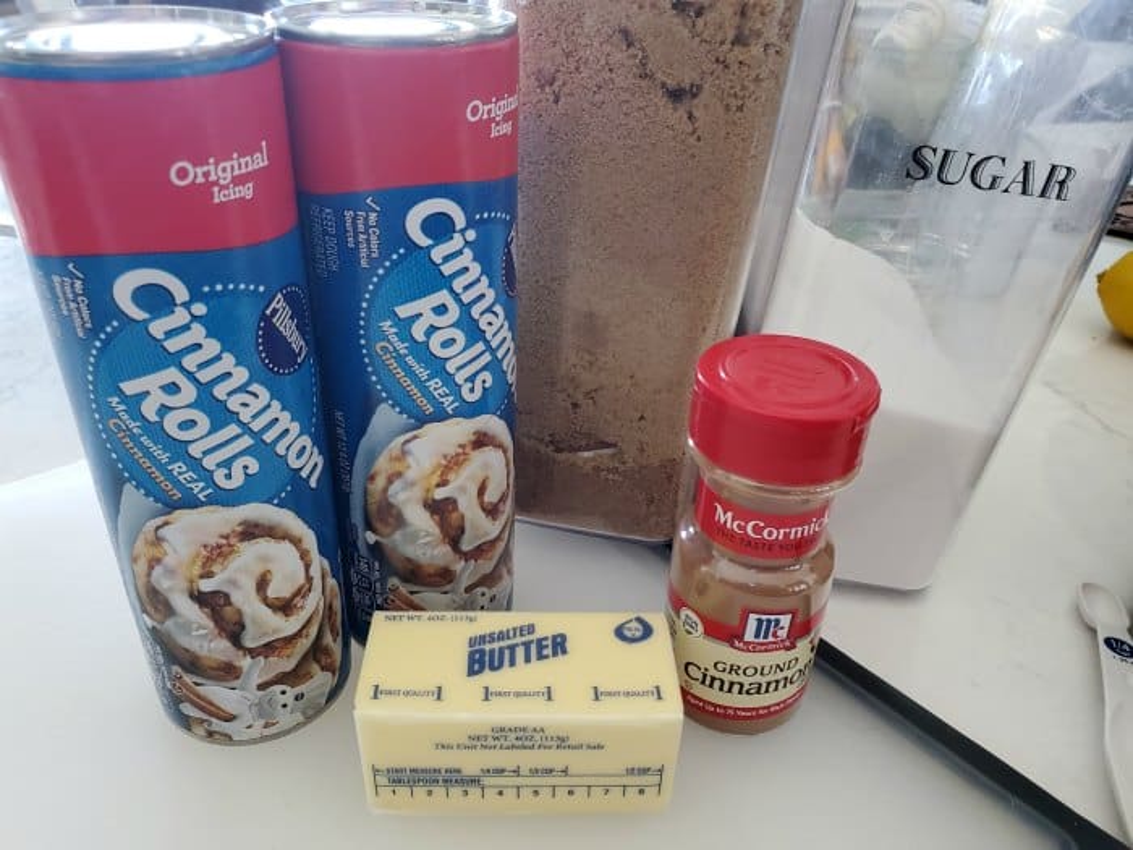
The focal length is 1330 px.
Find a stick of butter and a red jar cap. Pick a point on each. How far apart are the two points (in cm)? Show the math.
Stick of butter: pixel (517, 713), depth: about 34.7 cm
Red jar cap: pixel (782, 408), depth: about 33.5 cm
Gap in the image plane: about 10.4 cm
Depth gap = 34.7 - 33.5 = 1.2 cm
Total distance = sqrt(gap in the image plane^2 + depth gap^2) = sqrt(10.4^2 + 1.2^2) = 10.5 cm
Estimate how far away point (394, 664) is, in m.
0.359
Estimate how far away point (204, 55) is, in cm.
28.7
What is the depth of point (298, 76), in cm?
31.6
